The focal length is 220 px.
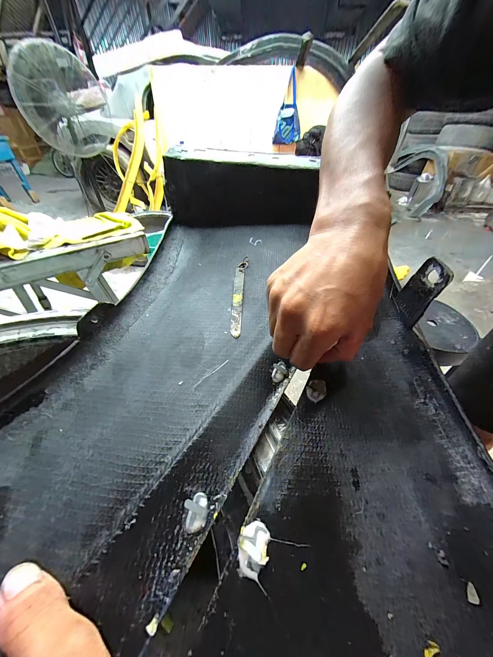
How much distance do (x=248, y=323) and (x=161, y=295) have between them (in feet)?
0.387

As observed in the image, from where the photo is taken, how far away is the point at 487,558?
0.137 meters

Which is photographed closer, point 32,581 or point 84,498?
point 32,581

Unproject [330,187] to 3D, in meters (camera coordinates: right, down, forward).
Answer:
(0.077, -0.128, 0.202)

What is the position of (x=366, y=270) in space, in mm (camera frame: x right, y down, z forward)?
(84, -41, 154)

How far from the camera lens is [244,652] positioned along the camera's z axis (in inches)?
4.25

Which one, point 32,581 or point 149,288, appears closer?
point 32,581

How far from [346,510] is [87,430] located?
205 mm

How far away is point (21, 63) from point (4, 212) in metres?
1.976

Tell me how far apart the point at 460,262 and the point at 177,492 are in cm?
267.8

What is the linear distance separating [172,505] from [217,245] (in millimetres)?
310

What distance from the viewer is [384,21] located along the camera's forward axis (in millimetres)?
1396

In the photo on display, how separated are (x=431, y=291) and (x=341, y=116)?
18.7cm

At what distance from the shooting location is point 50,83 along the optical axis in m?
1.646

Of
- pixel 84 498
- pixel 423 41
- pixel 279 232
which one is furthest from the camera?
pixel 279 232

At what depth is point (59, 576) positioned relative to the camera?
127mm

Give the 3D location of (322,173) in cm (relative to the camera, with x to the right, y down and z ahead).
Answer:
(7.5, -15.3, 21.8)

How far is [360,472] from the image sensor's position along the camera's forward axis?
0.163 meters

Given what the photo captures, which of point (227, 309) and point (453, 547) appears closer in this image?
point (453, 547)

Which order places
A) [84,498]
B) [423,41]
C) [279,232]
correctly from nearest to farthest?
[84,498] → [423,41] → [279,232]

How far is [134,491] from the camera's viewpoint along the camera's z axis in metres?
0.155

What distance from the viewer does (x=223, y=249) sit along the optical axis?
1.080 feet

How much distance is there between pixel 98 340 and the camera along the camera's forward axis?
23.3cm
